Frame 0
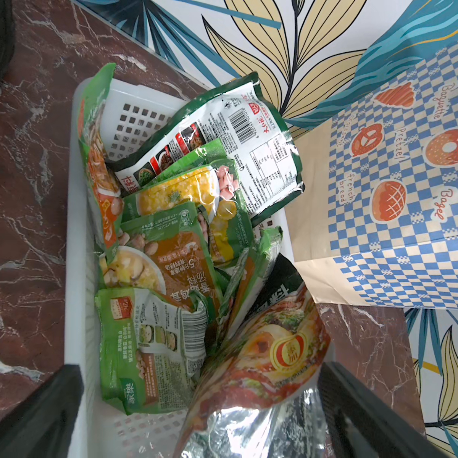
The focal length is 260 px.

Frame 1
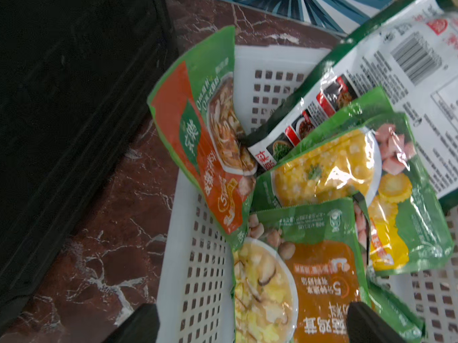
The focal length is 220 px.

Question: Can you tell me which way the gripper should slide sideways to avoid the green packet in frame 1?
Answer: Left

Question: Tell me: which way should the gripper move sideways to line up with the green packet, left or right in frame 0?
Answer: Left

